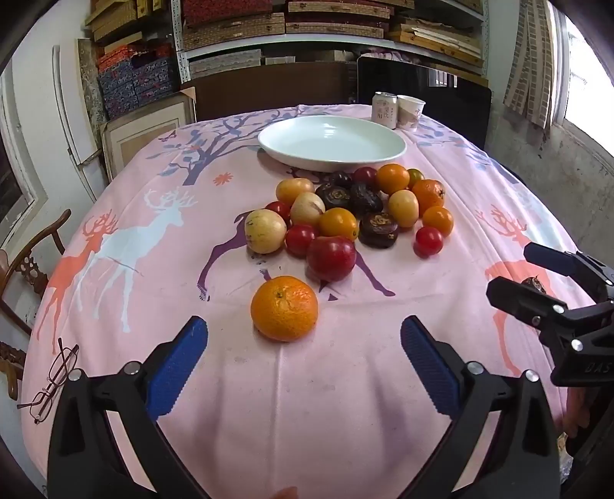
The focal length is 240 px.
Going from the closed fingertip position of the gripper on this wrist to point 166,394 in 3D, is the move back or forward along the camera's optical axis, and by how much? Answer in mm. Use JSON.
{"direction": "back", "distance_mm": 67}

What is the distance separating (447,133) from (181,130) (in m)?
0.743

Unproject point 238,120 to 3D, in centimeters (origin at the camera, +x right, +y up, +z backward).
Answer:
(-17.9, 36.4, -55.9)

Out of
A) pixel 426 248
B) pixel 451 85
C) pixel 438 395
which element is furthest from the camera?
pixel 451 85

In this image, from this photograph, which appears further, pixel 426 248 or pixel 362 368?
pixel 426 248

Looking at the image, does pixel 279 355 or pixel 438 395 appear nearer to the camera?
pixel 438 395

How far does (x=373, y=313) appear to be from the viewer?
18.1cm

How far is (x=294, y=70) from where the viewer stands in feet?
3.131

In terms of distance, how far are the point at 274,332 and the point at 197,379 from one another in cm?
7.3

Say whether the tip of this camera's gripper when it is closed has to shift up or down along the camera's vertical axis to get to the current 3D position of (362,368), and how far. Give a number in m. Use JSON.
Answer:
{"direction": "down", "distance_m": 0.047}

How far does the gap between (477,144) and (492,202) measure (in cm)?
140.2

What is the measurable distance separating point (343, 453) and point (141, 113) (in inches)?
59.55

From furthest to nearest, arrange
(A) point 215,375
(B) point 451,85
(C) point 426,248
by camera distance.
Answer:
(B) point 451,85
(C) point 426,248
(A) point 215,375

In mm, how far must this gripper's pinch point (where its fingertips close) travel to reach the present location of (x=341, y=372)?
59

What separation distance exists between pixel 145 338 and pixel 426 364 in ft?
0.676

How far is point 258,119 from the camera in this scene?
0.546 meters

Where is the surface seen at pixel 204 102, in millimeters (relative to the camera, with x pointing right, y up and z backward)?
(-524, 796, -987)

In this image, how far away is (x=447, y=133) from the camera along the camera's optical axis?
47.3 centimetres

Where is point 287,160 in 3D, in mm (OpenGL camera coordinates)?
(-22, 128, -310)

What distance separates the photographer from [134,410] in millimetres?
43

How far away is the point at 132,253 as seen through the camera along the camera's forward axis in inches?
8.97

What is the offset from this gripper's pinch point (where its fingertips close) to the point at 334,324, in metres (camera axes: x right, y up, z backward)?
(0.024, -0.021, -0.046)

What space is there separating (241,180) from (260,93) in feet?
3.297

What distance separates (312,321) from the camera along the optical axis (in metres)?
0.156

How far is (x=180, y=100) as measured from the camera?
3.020 ft

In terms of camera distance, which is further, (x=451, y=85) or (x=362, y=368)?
(x=451, y=85)

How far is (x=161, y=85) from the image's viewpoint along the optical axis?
91.6 centimetres
